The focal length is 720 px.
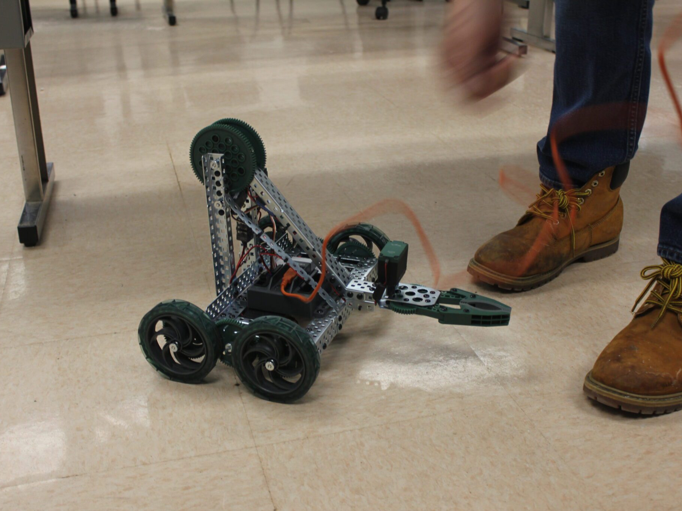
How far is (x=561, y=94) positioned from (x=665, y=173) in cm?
69

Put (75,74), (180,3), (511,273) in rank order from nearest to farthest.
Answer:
(511,273), (75,74), (180,3)

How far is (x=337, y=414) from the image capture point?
41.8 inches

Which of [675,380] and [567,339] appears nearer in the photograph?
[675,380]

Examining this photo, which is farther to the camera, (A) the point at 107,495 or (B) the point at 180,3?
(B) the point at 180,3

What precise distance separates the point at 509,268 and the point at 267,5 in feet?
13.1

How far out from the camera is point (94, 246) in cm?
162

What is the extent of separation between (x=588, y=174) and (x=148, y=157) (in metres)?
1.28

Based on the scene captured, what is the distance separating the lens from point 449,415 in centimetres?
106

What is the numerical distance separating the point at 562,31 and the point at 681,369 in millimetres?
681

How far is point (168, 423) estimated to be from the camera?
105 cm

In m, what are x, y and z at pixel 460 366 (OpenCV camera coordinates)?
(0.19, 0.18, 1.17)

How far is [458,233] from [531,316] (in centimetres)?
37

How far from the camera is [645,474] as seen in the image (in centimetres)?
94

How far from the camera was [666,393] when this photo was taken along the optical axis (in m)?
1.05

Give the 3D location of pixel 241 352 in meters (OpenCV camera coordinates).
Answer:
(-0.15, 0.14, 1.06)

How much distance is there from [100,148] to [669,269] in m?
1.70

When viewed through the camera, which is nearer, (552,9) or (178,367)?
(178,367)

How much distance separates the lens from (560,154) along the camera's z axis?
1.45 m

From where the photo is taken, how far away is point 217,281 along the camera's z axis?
1210 millimetres

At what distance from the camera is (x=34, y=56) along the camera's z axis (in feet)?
11.0

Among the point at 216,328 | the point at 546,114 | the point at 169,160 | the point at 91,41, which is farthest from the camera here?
the point at 91,41

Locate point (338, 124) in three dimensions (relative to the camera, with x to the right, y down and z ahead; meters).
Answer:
(-0.01, -0.44, 2.41)
